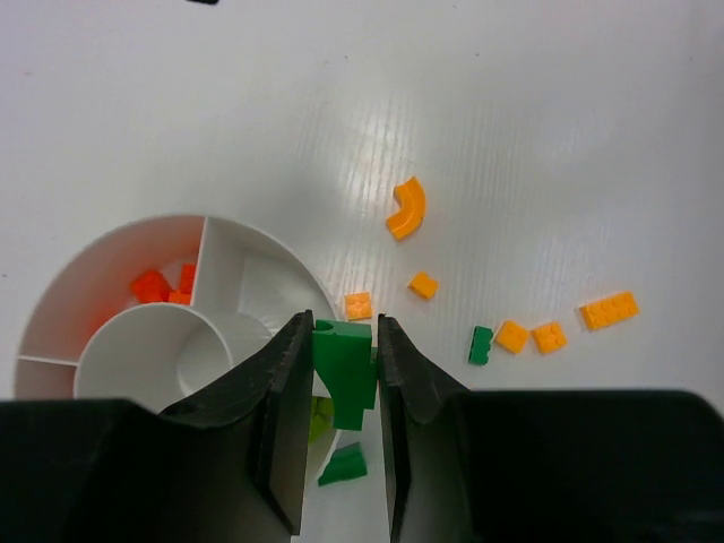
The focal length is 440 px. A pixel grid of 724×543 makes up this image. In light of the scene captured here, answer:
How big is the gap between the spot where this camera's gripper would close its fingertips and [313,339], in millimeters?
18

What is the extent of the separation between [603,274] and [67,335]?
315 mm

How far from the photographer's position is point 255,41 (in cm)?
31.7

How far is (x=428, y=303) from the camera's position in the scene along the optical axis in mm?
291

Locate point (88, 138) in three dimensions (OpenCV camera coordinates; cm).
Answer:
(-19.3, -9.3, 30.6)

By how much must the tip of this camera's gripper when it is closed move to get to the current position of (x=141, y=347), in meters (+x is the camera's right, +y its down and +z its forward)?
(-0.095, 0.016, 0.050)

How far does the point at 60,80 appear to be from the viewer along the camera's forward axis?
31.2 cm

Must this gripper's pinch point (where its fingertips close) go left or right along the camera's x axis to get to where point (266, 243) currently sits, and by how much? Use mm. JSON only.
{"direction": "left", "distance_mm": 43}

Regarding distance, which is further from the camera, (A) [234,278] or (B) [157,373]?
(A) [234,278]

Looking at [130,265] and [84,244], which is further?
[84,244]

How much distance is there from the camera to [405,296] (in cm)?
29.2

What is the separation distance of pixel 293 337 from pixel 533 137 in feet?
0.842

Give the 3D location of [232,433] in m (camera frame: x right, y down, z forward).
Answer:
(-0.018, 0.022, 0.060)

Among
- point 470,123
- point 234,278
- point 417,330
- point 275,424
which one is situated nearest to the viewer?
point 275,424

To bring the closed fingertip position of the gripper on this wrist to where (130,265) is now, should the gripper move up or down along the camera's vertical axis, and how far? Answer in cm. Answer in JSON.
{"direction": "up", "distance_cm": 2.2}

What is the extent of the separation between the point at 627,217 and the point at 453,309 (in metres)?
0.136

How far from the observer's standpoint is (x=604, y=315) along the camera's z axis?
0.931 ft

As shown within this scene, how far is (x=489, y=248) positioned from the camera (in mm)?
296

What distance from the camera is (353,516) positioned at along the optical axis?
272 millimetres

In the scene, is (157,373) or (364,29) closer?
(157,373)

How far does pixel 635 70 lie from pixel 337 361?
12.62 inches

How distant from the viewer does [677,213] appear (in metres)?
0.300

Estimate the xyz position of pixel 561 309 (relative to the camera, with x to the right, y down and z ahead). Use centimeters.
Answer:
(12.9, 2.5, 29.1)

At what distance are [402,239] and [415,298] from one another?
0.040 metres

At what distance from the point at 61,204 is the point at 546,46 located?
1.175ft

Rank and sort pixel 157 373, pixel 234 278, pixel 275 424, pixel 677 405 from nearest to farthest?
pixel 677 405 → pixel 275 424 → pixel 157 373 → pixel 234 278

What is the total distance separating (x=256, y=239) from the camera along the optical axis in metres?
0.224
